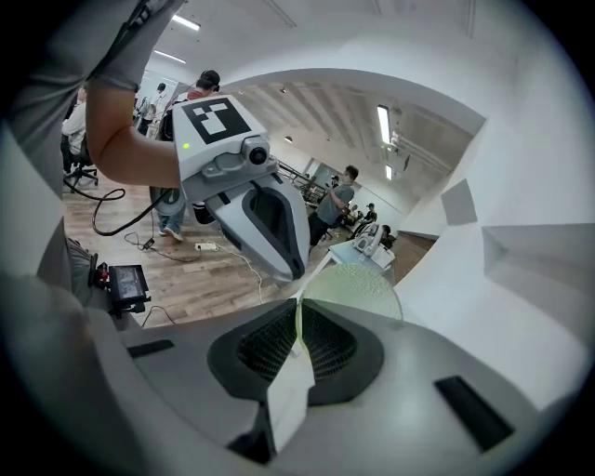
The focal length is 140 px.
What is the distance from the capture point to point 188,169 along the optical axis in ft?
0.322

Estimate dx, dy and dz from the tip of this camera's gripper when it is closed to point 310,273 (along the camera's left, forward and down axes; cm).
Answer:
(-14.9, 202.4, 53.0)

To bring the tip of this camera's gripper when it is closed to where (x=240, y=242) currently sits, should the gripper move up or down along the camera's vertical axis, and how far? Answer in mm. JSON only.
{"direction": "up", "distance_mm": 48}

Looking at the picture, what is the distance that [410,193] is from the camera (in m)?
4.286

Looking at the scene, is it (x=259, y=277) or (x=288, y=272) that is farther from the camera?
(x=259, y=277)

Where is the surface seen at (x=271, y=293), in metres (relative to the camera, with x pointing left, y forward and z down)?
(0.323, 1.447, 0.620)

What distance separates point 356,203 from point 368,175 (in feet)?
3.855

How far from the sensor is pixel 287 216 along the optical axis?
144 millimetres

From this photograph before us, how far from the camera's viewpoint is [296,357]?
1.124 ft

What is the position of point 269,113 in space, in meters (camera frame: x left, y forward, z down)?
(1.442, 5.142, -5.561)

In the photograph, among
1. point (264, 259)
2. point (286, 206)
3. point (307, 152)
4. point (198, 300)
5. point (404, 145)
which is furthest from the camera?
point (307, 152)

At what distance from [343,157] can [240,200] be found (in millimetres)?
5993

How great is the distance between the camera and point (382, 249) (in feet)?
5.526

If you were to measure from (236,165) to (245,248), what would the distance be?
0.080 metres

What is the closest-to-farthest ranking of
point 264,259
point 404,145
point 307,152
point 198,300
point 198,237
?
point 264,259 → point 198,300 → point 198,237 → point 404,145 → point 307,152

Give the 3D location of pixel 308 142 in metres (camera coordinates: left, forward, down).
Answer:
(-0.306, 5.269, -3.913)

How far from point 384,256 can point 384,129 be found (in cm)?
246.9

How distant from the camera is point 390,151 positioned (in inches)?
106.64

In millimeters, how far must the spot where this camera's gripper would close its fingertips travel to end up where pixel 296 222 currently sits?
75

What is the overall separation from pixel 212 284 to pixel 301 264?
4.484 ft

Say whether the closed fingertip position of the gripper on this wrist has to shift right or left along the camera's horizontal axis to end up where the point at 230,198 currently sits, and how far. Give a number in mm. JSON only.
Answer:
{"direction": "left", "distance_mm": 58}

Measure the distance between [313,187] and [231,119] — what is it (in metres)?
5.249

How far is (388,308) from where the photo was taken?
0.107m

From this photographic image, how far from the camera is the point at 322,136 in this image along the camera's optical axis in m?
5.039

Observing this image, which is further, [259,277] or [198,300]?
[259,277]

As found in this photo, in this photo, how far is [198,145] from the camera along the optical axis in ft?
0.309

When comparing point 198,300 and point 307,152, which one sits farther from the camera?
point 307,152
